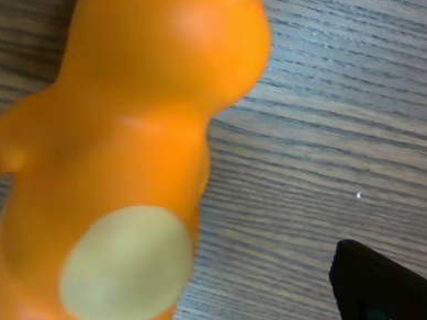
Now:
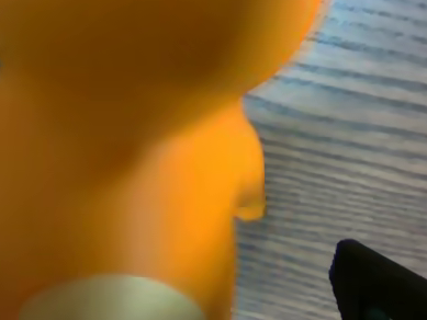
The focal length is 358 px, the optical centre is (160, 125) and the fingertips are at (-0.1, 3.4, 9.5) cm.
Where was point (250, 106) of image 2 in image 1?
[211, 125]
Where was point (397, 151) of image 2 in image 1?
[317, 160]
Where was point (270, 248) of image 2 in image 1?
[228, 235]
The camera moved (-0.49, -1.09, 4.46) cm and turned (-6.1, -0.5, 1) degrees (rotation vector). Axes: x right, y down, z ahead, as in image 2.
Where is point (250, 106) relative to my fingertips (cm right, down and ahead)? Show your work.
Same point in image 1: (211, 125)
Lens distortion: small
Without the rotation = (211, 125) rotated by (6.1, 0.5, -1) degrees = (214, 86)
Parallax in x = 214 - 250 = -36 px
Pixels from centre = 214 - 160 = 54 px
Depth = (focal length * move right - pixels from centre * move ahead) / parallax = (358 * (-0.49) - 54 * 4.46) / (-36) = (-175.42 - 240.84) / (-36) = -416.26 / (-36) = 11.6 cm
Right of the camera = (x - centre x) * depth / focal length = (250 - 160) * 11.6 / 358 = 2.9 cm
Down from the camera = (y - centre y) * depth / focal length = (106 - 125) * 11.6 / 358 = -0.6 cm
Offset = (right, down, depth) - fingertips = (2.9, -0.6, 11.6) - (-0.1, 3.4, 9.5) = (3.0, -4.0, 2.1) cm
Would closing now pinch that exact spot? no
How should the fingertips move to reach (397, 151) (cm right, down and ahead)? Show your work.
Same point in image 1: (317, 160)
Lens distortion: small
Without the rotation = (317, 160) rotated by (6.1, 0.5, -1) degrees = (320, 119)
Parallax in x = 320 - 397 = -77 px
Pixels from centre = 320 - 160 = 160 px
Depth = (focal length * move right - pixels from centre * move ahead) / parallax = (358 * (-0.49) - 160 * 4.46) / (-77) = (-175.42 - 713.6) / (-77) = -889.02 / (-77) = 11.5 cm
Right of the camera = (x - centre x) * depth / focal length = (397 - 160) * 11.5 / 358 = 7.6 cm
Down from the camera = (y - centre y) * depth / focal length = (151 - 125) * 11.5 / 358 = 0.8 cm
Offset = (right, down, depth) - fingertips = (7.6, 0.8, 11.5) - (-0.1, 3.4, 9.5) = (7.7, -2.6, 2.0) cm
Would closing now pinch that exact spot? no
